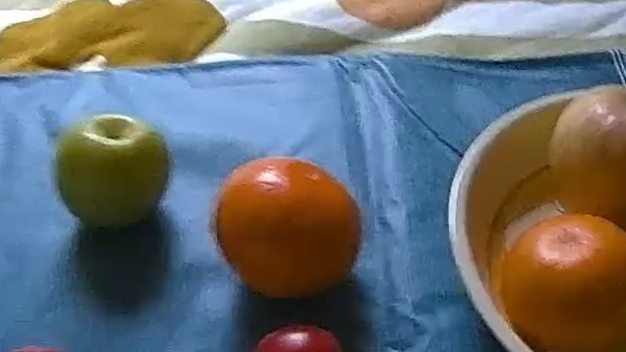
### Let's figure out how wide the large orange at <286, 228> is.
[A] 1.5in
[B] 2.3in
[B]

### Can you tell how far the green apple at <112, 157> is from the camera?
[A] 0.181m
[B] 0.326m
[B]

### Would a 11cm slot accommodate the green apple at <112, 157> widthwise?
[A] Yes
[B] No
[A]

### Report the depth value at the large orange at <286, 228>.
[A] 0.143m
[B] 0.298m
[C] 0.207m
[B]

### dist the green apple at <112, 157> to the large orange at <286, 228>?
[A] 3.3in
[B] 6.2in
[A]

